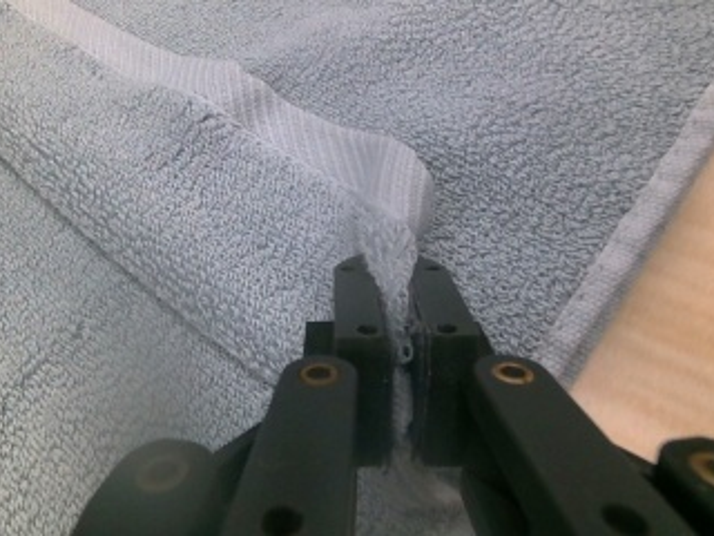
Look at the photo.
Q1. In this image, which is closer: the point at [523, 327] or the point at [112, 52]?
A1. The point at [523, 327].

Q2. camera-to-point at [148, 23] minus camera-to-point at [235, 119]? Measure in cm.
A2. Roughly 5.0 centimeters.

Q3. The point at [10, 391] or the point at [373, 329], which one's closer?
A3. The point at [373, 329].

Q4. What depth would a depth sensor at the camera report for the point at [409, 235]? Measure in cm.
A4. Roughly 9.8 centimeters.

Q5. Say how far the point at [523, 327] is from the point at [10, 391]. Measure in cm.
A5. Roughly 10.9 centimeters.

